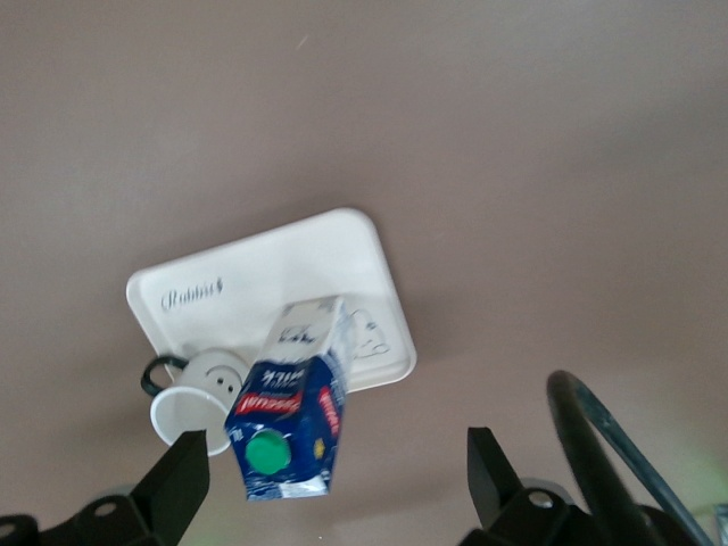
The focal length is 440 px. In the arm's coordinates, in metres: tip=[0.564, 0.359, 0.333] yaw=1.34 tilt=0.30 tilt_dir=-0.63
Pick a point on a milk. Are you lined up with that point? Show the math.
Milk: at (284, 422)
Where the gripper would land: (389, 214)
Offset right in the image ≈ -0.069 m
Offset up in the image ≈ -0.118 m
Image right, in the arm's axes = (cos(yaw), sin(yaw)) = (cos(1.34), sin(1.34)) = (0.229, 0.973)
Image up, in the arm's axes = (-sin(yaw), cos(yaw)) = (-0.973, 0.229)
Move = offset right · image right + offset up · image up = -0.069 · (0.229, 0.973) + (-0.118) · (-0.973, 0.229) = (0.099, -0.094) m
Goal = tip + move = (0.564, 0.359) + (0.099, -0.094) = (0.663, 0.265) m
Distance to move = √(0.099² + (-0.094)²) = 0.137 m
Lined up (within 0.02 m)? 0.137 ≥ 0.02, so no
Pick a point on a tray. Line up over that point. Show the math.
Tray: at (308, 262)
Where the gripper would land: (389, 214)
Offset right in the image ≈ -0.090 m
Offset up in the image ≈ -0.055 m
Image right, in the arm's axes = (cos(yaw), sin(yaw)) = (cos(1.34), sin(1.34)) = (0.229, 0.973)
Image up, in the arm's axes = (-sin(yaw), cos(yaw)) = (-0.973, 0.229)
Move = offset right · image right + offset up · image up = -0.090 · (0.229, 0.973) + (-0.055) · (-0.973, 0.229) = (0.033, -0.100) m
Goal = tip + move = (0.564, 0.359) + (0.033, -0.100) = (0.597, 0.259) m
Distance to move = √(0.033² + (-0.100)²) = 0.105 m
Already lined up (within 0.02 m)? 0.105 ≥ 0.02, so no
